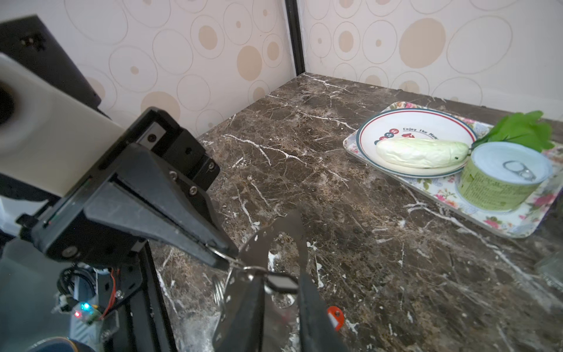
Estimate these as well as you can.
<question>How far forward, along the gripper's axis, is the floral tray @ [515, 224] from the tips of the jaws, in centimetres? Leave out the unit.</question>
<answer>14.4</answer>
<question>Do we move right or left to line up with the floral tray?</question>
<answer>right</answer>
